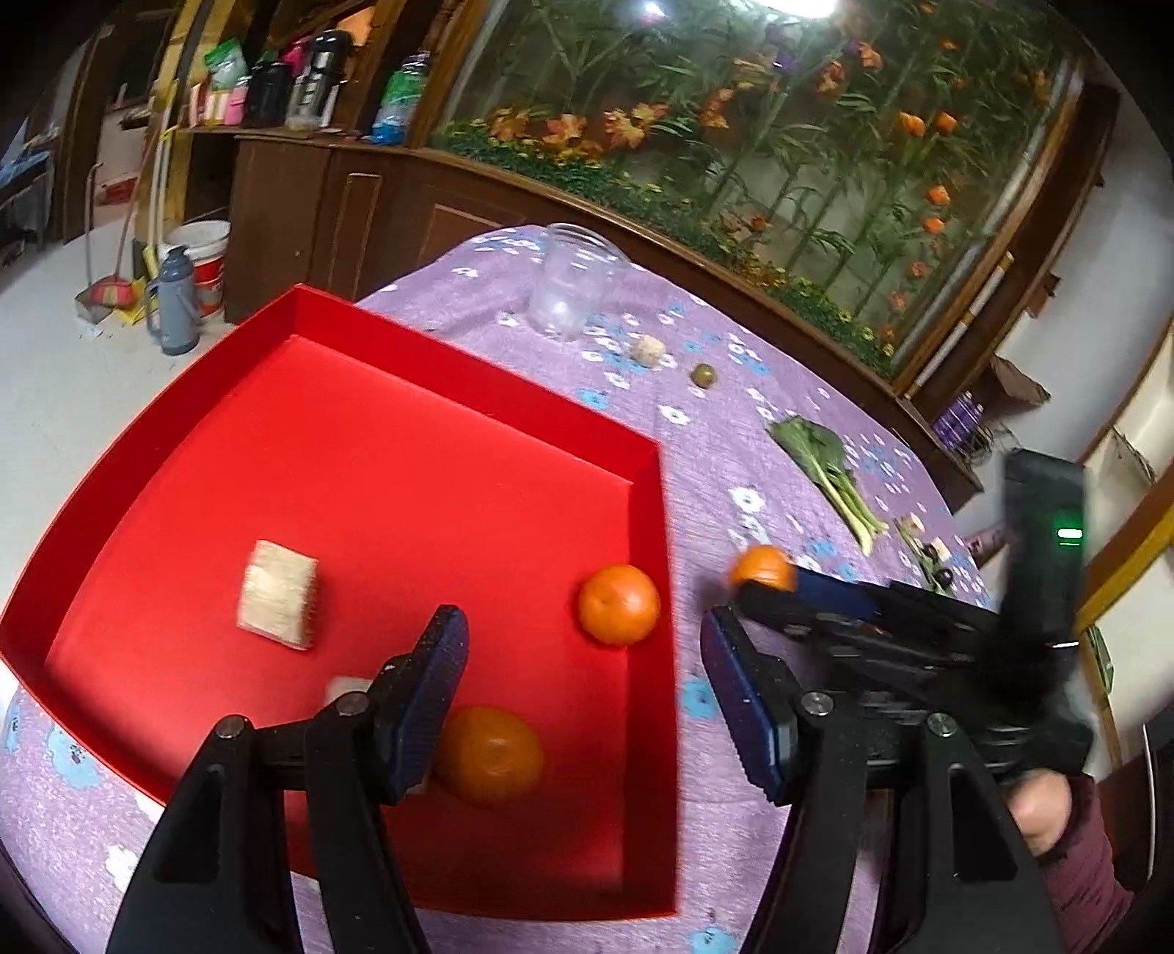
[request] Rotate this image 180 degrees: would the bright orange near (764, 564) then appear lower than the floral mural?
1) yes
2) no
[reply] 2
[request] If depth is the z coordinate along the optical axis, pointing away from the lens, is the depth of the floral mural higher than that of the bright orange near (764, 564)?
1) yes
2) no
[reply] 1
[request] To place a cup beside the floral mural on the side away from the round orange fruit near (617, 601), should it go left or right of the floral mural in the image?
1) left
2) right
[reply] 2
[request] If the photo were rotated a quarter turn counterclockwise, would the floral mural end up nearer the bottom or top?
1) top
2) bottom
[reply] 1
[request] Is the claim 'the bright orange near (764, 564) is nearer the camera than the floral mural' false?
1) no
2) yes
[reply] 1
[request] Is the part of the red tray near (336, 435) lost if only the right half of the frame is kept?
1) yes
2) no
[reply] 1
